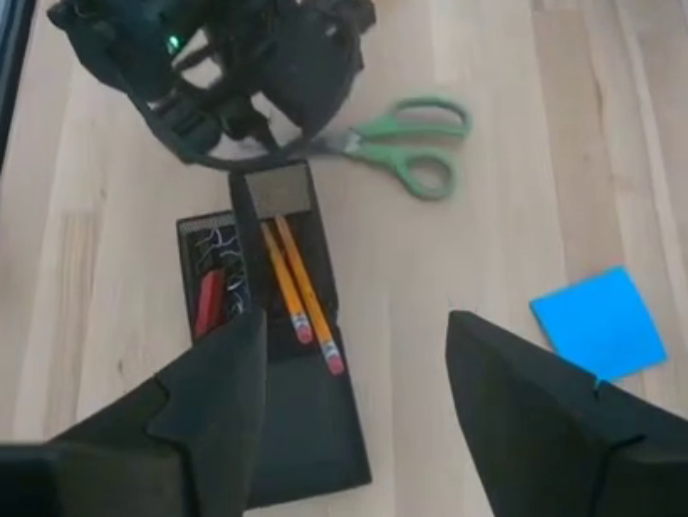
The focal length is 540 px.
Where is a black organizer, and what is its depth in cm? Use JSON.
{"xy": [311, 460], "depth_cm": 38.8}
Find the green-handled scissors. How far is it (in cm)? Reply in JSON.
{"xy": [405, 123], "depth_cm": 47.0}
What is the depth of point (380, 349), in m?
0.412
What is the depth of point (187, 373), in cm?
7.5
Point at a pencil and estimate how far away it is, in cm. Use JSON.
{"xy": [319, 316], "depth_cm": 31.7}
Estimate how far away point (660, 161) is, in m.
0.453
